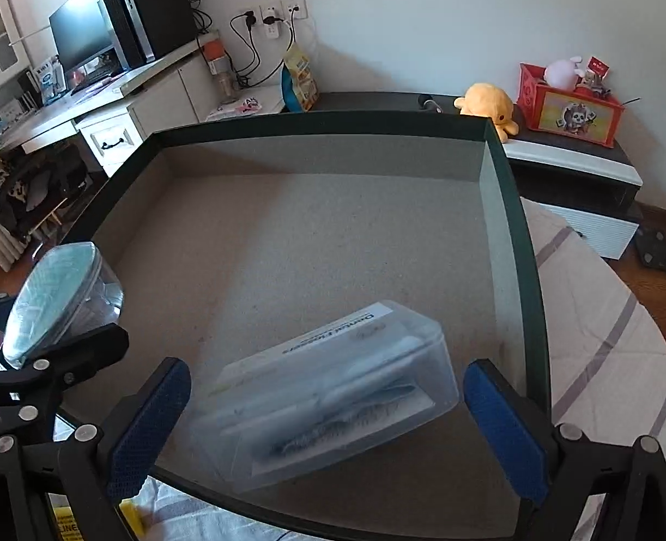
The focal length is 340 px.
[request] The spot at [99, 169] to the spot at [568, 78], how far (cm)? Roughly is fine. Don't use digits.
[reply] Two hundred forty-five centimetres
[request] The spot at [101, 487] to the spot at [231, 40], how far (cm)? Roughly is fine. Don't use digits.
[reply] One hundred thirty-seven centimetres
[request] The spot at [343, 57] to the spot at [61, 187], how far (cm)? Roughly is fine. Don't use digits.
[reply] One hundred forty-three centimetres
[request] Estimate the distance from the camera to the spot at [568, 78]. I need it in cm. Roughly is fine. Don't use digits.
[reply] Seventy centimetres
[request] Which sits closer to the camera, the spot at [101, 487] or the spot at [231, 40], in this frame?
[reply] The spot at [101, 487]
